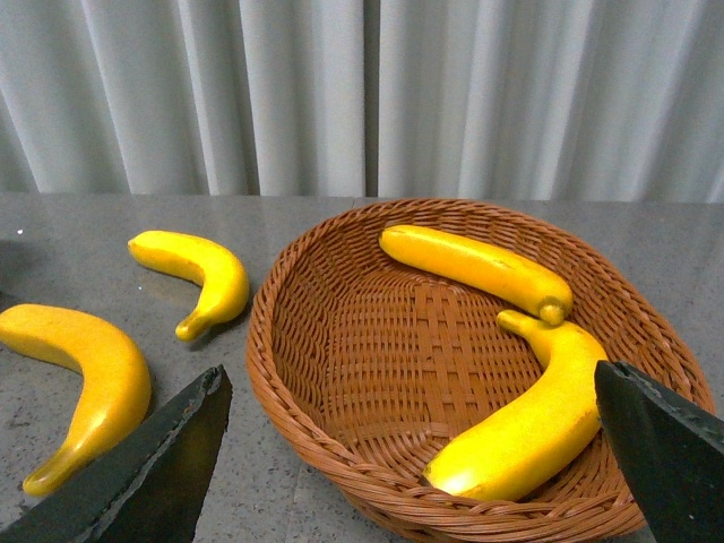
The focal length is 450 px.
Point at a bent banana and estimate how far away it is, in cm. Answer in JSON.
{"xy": [491, 268], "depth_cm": 37.2}
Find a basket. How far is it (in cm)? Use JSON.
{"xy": [378, 356], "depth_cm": 32.5}
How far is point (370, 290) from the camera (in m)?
0.40
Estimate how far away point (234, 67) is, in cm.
59.7
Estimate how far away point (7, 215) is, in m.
0.60
